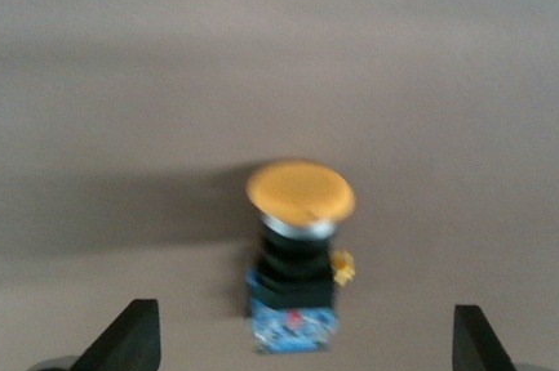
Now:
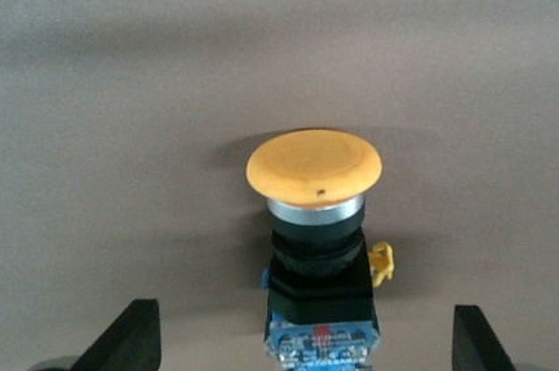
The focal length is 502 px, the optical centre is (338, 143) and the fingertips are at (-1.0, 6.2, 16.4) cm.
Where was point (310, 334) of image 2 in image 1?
[284, 317]
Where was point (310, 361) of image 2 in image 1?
[283, 339]
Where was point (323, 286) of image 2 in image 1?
[299, 283]
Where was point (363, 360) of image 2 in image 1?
[323, 339]
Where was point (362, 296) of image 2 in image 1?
[326, 291]
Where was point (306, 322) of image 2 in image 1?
[282, 309]
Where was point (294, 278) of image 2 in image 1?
[278, 276]
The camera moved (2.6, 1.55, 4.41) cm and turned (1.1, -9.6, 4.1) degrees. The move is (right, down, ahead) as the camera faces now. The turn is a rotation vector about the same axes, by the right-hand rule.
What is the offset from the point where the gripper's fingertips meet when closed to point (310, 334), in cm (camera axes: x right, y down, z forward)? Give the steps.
Same point in image 1: (284, 317)
Lens distortion: small
Corrected for the turn = (284, 317) rotated by (-1.1, 9.6, -4.1) degrees = (381, 328)
Parallax in x = 381 − 310 = 71 px
Pixels from centre = 381 − 338 = 43 px
Depth = (focal length × move right − pixels from centre × move ahead) / parallax = (502 × 2.6 − 43 × 4.41) / 71 = (1305.2 − 189.63) / 71 = 1115.57 / 71 = 15.7 cm
Right of the camera = (x − centre x) × depth / focal length = (310 − 338) × 15.7 / 502 = -0.9 cm
Down from the camera = (y − centre y) × depth / focal length = (334 − 143) × 15.7 / 502 = 6.0 cm
From the fingertips = (right, down, depth) − fingertips = (-0.9, 6.0, 15.7) − (-1.0, 6.2, 16.4) = (0.1, -0.2, -0.7) cm
If I closed now, would that point be between the fingertips? yes
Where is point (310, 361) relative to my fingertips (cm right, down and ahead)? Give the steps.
Same point in image 1: (283, 339)
Lens distortion: small
Corrected for the turn = (283, 339) rotated by (-1.1, 9.6, -4.1) degrees = (382, 350)
Parallax in x = 382 − 310 = 72 px
Pixels from centre = 382 − 338 = 44 px
Depth = (focal length × move right − pixels from centre × move ahead) / parallax = (502 × 2.6 − 44 × 4.41) / 72 = (1305.2 − 194.04) / 72 = 1111.16 / 72 = 15.4 cm
Right of the camera = (x − centre x) × depth / focal length = (310 − 338) × 15.4 / 502 = -0.9 cm
Down from the camera = (y − centre y) × depth / focal length = (361 − 143) × 15.4 / 502 = 6.7 cm
From the fingertips = (right, down, depth) − fingertips = (-0.9, 6.7, 15.4) − (-1.0, 6.2, 16.4) = (0.1, 0.5, -1.0) cm
If I closed now, would that point be between the fingertips? yes
